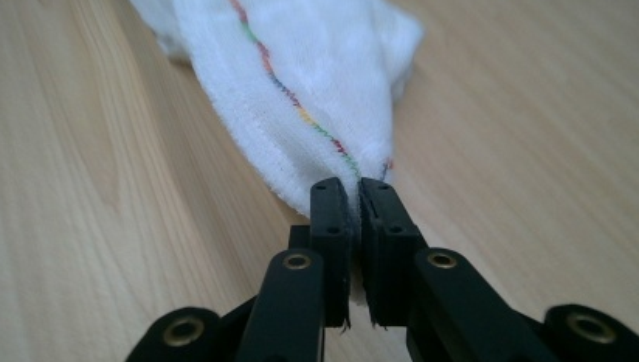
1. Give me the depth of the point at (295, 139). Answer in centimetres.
12.3 cm
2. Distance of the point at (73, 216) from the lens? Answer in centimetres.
14.3 cm
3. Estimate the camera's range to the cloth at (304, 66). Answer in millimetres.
140 mm
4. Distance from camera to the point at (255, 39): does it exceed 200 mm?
no
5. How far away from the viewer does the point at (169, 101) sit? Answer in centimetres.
17.9 cm
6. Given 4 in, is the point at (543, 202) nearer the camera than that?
no
